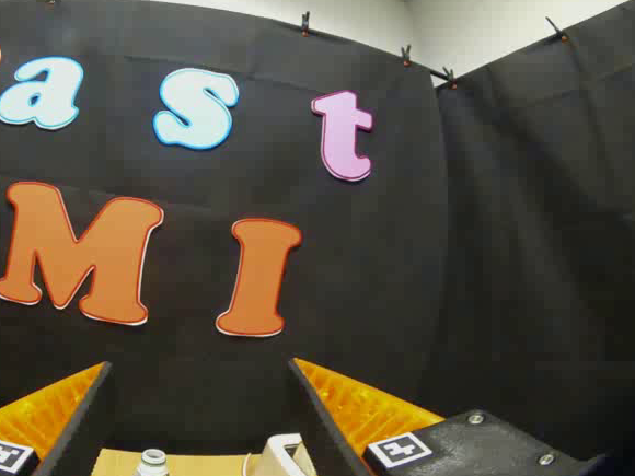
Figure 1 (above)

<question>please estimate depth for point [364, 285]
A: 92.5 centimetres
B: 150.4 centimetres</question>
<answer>A: 92.5 centimetres</answer>
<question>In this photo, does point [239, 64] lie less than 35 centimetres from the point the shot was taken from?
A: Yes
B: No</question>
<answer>B: No</answer>
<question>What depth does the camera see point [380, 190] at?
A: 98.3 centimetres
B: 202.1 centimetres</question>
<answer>A: 98.3 centimetres</answer>
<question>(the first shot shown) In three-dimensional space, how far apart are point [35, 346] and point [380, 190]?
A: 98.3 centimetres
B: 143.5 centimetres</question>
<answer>A: 98.3 centimetres</answer>
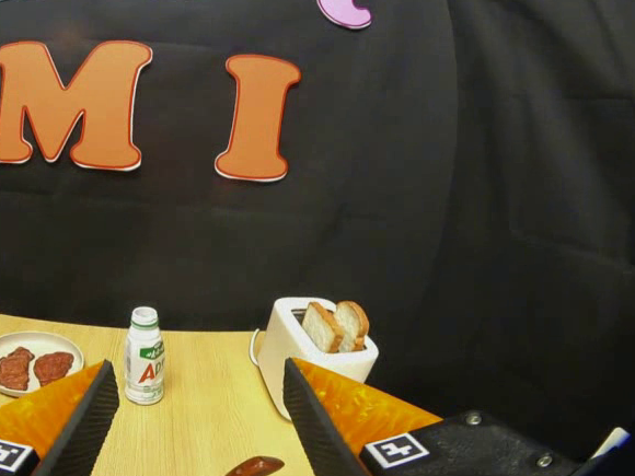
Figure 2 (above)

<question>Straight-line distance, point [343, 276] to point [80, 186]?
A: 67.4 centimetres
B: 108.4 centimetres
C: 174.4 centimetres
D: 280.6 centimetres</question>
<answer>A: 67.4 centimetres</answer>
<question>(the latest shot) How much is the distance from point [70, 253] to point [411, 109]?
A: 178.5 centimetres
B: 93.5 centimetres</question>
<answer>B: 93.5 centimetres</answer>
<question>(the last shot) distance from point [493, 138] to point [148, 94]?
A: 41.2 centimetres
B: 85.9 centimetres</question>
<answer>B: 85.9 centimetres</answer>
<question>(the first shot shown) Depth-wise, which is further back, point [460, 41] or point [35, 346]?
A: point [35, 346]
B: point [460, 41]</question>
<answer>B: point [460, 41]</answer>
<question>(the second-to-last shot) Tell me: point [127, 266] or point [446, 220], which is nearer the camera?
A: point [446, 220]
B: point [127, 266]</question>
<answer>B: point [127, 266]</answer>
